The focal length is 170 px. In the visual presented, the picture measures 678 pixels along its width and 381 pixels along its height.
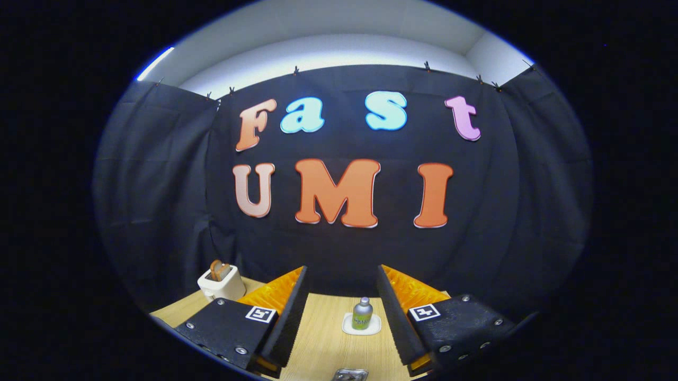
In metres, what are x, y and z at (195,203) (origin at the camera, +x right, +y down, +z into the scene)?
(-0.917, 0.042, 0.779)

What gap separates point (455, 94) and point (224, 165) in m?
1.285

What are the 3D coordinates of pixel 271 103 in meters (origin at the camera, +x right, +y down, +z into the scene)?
(-0.376, -0.566, 0.726)

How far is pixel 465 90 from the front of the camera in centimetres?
50.6

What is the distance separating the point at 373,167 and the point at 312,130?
0.319m

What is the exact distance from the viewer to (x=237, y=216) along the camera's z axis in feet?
2.781

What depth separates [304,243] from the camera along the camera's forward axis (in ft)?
2.482

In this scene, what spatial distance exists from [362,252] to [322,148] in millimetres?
525

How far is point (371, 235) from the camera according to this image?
68.3cm

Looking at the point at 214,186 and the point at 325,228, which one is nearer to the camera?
the point at 325,228

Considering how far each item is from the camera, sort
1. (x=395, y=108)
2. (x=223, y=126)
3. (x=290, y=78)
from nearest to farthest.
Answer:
(x=395, y=108), (x=290, y=78), (x=223, y=126)

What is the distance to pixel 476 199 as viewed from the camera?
56.9 centimetres

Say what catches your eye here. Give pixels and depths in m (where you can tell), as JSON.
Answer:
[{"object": "white toaster", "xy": [222, 283], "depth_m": 0.433}, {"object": "wooden table", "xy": [318, 338]}, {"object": "small silver bottle", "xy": [363, 313], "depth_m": 0.394}]

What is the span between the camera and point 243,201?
2.680 ft

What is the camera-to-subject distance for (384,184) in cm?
64.8

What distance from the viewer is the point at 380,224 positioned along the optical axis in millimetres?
670

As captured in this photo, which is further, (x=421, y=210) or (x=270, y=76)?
(x=270, y=76)

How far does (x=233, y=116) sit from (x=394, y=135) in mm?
940
